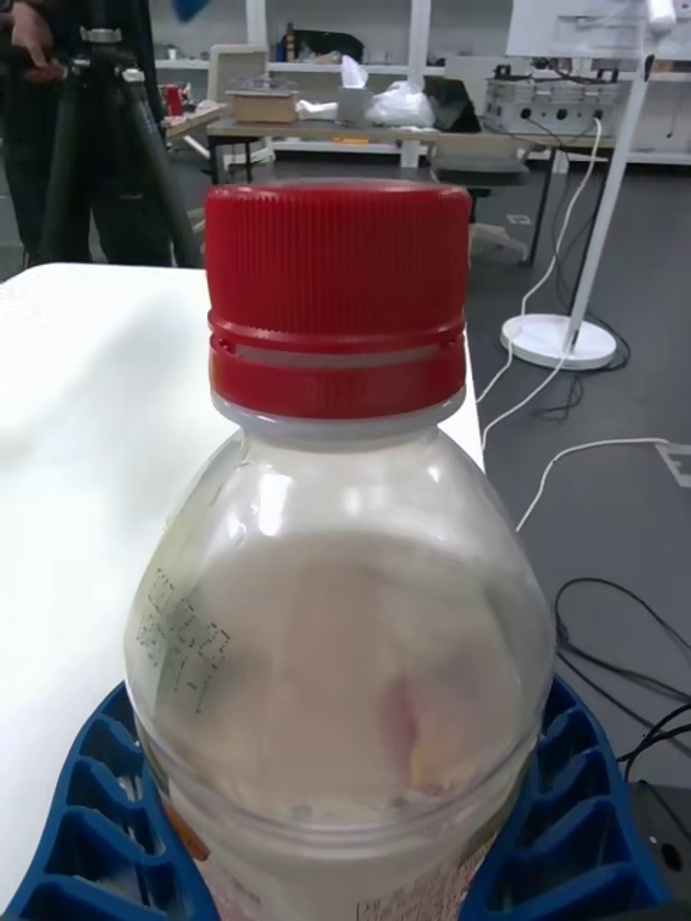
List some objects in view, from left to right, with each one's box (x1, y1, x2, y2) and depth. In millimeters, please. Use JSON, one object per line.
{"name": "black tripod", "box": [40, 0, 202, 268], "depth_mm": 1065}
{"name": "red can", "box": [164, 83, 183, 117], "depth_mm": 2289}
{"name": "cardboard box", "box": [230, 92, 297, 124], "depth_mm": 2253}
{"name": "black bag", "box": [279, 30, 364, 63], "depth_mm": 4262}
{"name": "white plastic bag", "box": [297, 99, 337, 121], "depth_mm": 2383}
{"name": "tissue box", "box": [337, 86, 371, 125], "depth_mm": 2330}
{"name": "white plastic bag", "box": [367, 81, 435, 128], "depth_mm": 2287}
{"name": "black bag", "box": [425, 76, 482, 134], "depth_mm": 2279}
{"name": "white stand", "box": [501, 60, 652, 371], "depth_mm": 2274}
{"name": "black cable", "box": [531, 181, 632, 422], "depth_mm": 2013}
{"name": "black cable", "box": [553, 577, 691, 758], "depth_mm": 1162}

